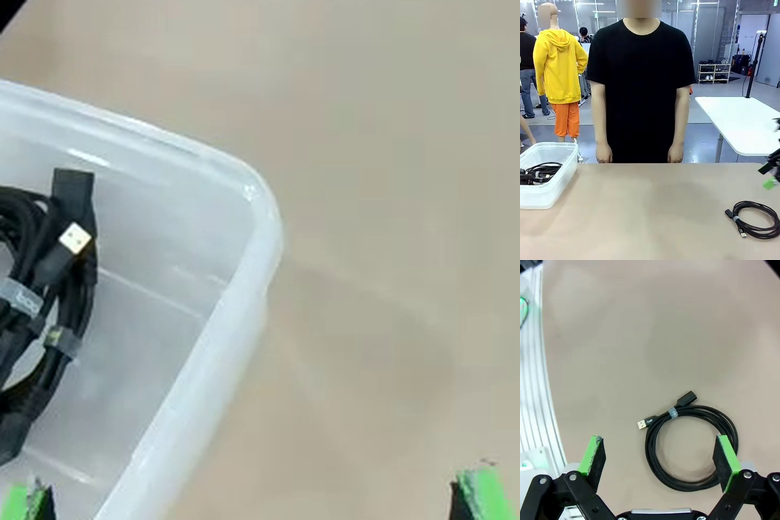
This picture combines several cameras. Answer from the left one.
Question: Depth estimate for the spot at (x=158, y=274), please. [inches] Use a full sentence.
Answer: Relative to the camera, the spot at (x=158, y=274) sits at a depth of 17.9 inches.

Question: Estimate the true distance between the spot at (x=50, y=183) and the bin at (x=218, y=345). [inches] Use a full sentence.
Answer: The distance separating the spot at (x=50, y=183) and the bin at (x=218, y=345) is roughly 7.8 inches.

Question: Is it the bin at (x=218, y=345) or the spot at (x=512, y=297) that's closer to the camera? Use a full sentence.
Answer: From the camera's viewpoint, the closer of the bin at (x=218, y=345) and the spot at (x=512, y=297) is the bin at (x=218, y=345).

Question: Depth-wise, which is further back, the spot at (x=143, y=32) or the spot at (x=56, y=156)? Use a full sentence.
Answer: Of the spot at (x=143, y=32) and the spot at (x=56, y=156), the more distant from the viewpoint is the spot at (x=143, y=32).

Question: What's the depth of the spot at (x=168, y=222) in this frame (inches)? Use a full sentence.
Answer: In camera coordinates, the spot at (x=168, y=222) has a depth of 16.6 inches.

Question: From where this photo was taken, how far away is the spot at (x=79, y=168) (inches)? Use a full sentence.
Answer: The estimated depth of the spot at (x=79, y=168) from the camera is 16.8 inches.

Question: What's the range from the camera to the spot at (x=50, y=183) (inches)? Use a full sentence.
Answer: Measured from the camera, the spot at (x=50, y=183) is 18.0 inches away.

